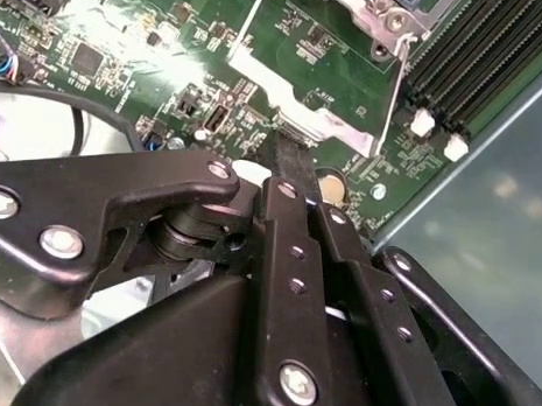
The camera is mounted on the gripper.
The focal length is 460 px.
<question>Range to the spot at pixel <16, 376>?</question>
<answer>6.0 cm</answer>
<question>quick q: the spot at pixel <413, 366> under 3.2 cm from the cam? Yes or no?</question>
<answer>no</answer>
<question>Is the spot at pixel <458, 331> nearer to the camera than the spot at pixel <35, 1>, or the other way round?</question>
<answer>the spot at pixel <458, 331></answer>
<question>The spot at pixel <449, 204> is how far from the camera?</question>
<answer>21.3 cm</answer>
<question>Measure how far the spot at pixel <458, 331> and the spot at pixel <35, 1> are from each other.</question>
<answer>18.1 cm</answer>
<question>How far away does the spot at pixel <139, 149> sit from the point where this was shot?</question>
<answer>18.9 cm</answer>
